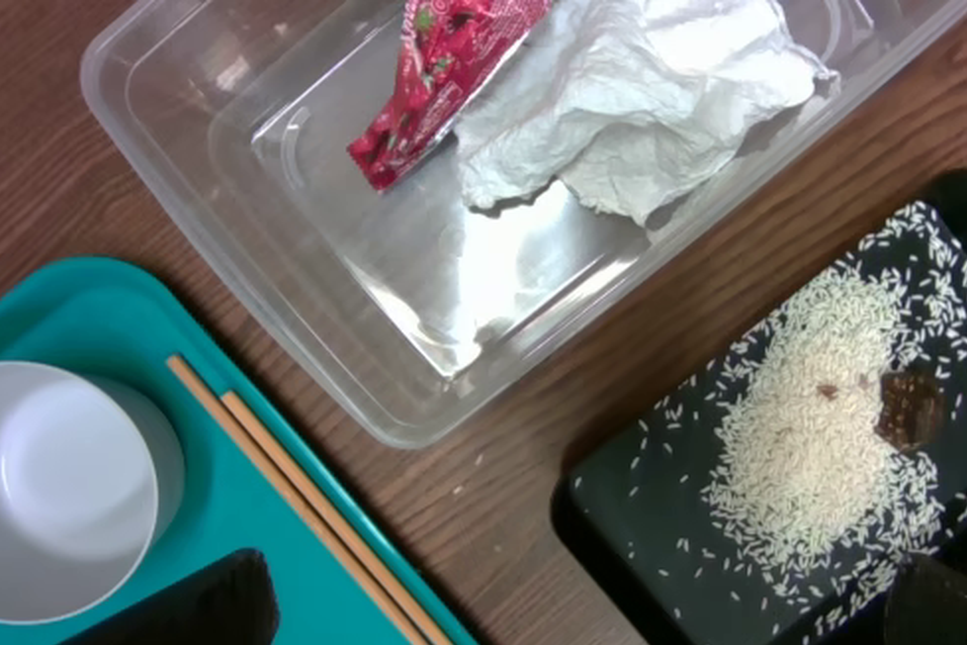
> Relative to the gripper, where exactly is the red wrapper at (461, 32): left/right, above/below, ahead/behind?
Left: 5.4 cm, up: 8.3 cm, forward: 24.8 cm
> please estimate depth for the smaller white dish at (66, 456)
About 32.4 cm
> Tool tip moves 38 cm along its heading. Still short of the teal tray at (93, 319) afterwards? Answer yes or no.
No
> How far left or right should I steer the arm to line up with the teal tray at (93, 319)?
Left: 24.9 cm
> How far does the smaller white dish at (66, 456) sit to either side of the jaws?
Left: 26.3 cm
